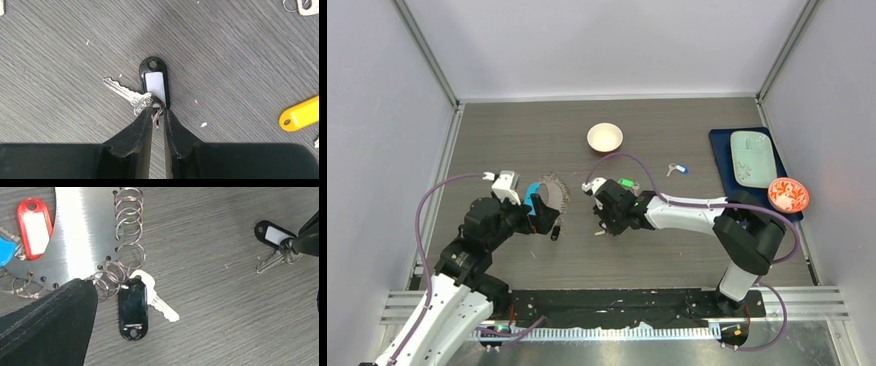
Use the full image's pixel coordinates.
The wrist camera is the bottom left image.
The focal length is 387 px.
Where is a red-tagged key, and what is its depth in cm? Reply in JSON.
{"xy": [31, 225], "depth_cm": 28.0}
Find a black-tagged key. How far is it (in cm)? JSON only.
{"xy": [133, 306], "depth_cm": 29.7}
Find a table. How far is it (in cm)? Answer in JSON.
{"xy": [214, 189], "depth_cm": 35.4}
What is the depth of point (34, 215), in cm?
28.2
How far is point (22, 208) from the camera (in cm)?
27.9
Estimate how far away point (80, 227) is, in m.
0.296
